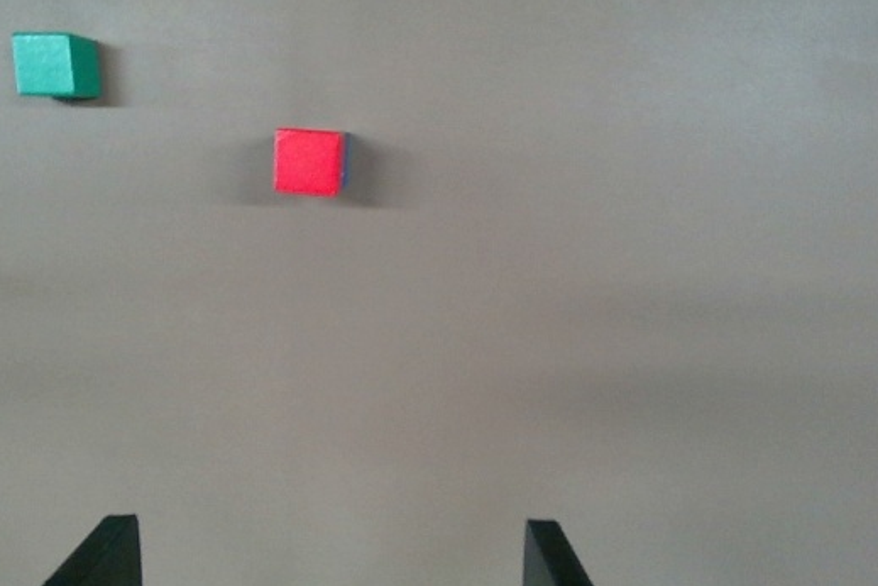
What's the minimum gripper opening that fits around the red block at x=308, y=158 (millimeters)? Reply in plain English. To grasp the red block at x=308, y=158, the gripper must open about 59 millimetres.
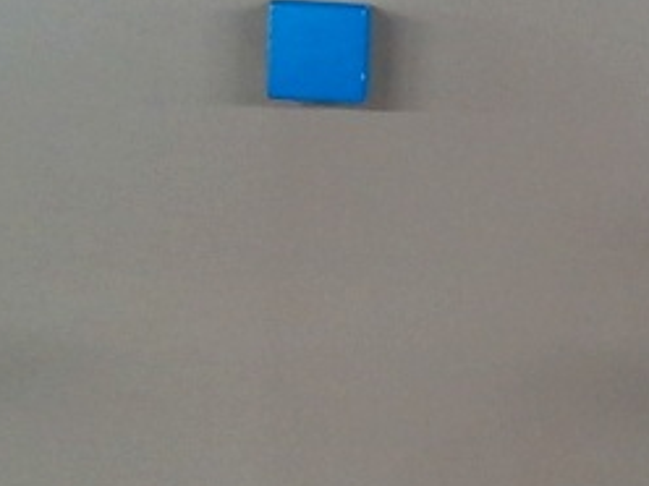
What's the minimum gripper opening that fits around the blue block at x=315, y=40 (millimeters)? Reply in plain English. To grasp the blue block at x=315, y=40, the gripper must open about 52 millimetres.
